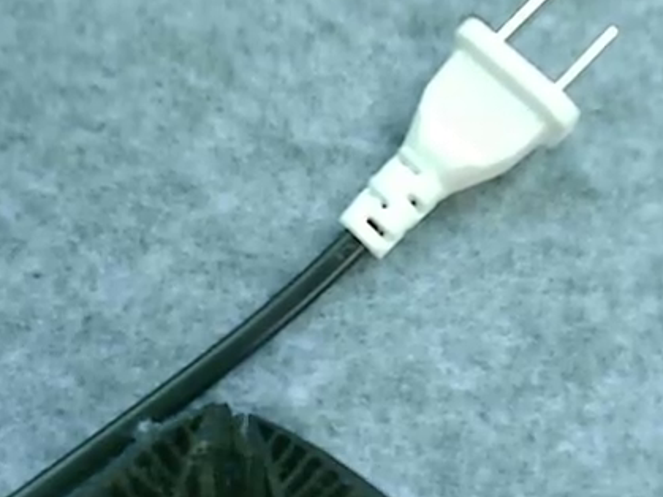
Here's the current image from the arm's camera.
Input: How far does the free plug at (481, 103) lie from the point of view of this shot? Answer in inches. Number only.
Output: 4.8
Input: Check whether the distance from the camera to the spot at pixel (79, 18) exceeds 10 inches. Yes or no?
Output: No.
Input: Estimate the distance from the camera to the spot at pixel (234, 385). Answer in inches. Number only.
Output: 5.0
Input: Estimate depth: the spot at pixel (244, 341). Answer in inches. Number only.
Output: 4.9
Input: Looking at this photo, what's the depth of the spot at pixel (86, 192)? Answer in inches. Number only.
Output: 5.1
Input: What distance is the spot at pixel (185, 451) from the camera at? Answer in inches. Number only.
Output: 4.3
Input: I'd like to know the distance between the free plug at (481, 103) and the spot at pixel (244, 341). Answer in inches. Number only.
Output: 2.2
